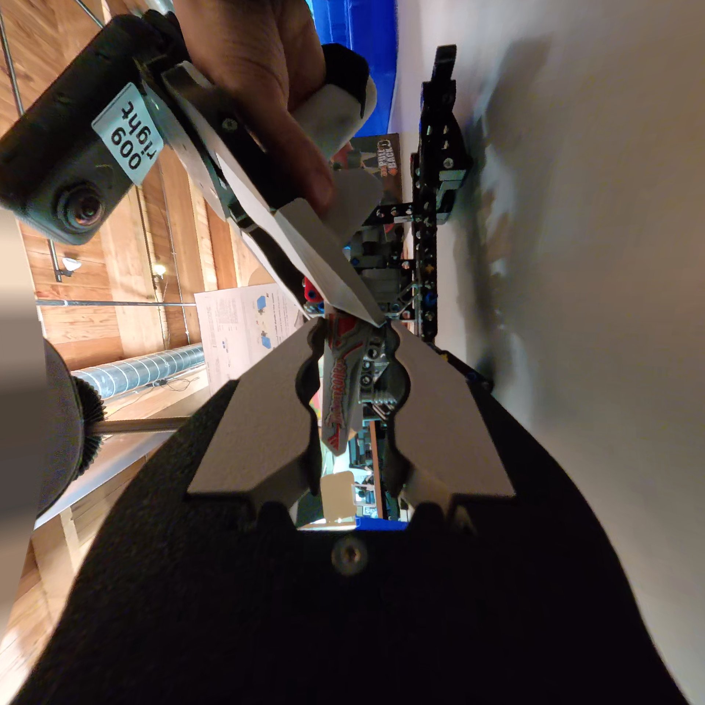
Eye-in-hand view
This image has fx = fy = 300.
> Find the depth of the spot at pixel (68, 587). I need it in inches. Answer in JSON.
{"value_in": 92.6}
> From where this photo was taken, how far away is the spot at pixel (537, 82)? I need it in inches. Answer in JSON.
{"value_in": 3.7}
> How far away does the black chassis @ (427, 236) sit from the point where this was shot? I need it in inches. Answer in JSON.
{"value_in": 5.9}
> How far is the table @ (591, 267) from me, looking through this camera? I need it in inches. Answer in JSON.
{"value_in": 3.0}
